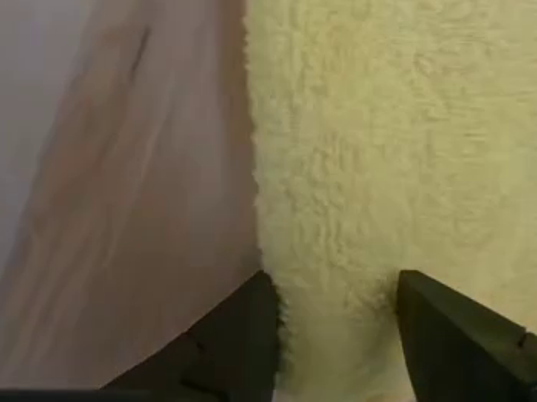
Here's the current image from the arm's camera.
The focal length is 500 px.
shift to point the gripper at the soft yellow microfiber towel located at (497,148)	right by 38 mm and up by 27 mm
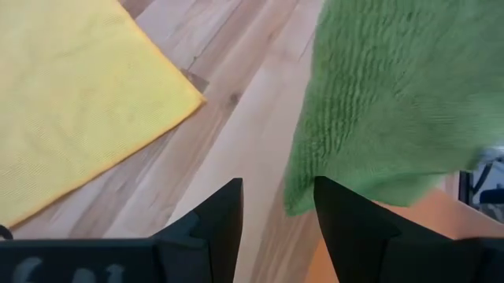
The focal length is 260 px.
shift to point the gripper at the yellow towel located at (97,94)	left by 186 mm and up by 11 mm
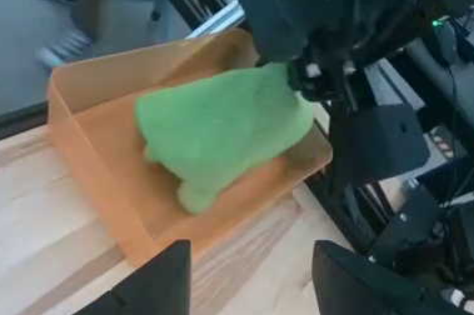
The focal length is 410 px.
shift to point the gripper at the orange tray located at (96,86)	left by 120 mm and up by 9 mm
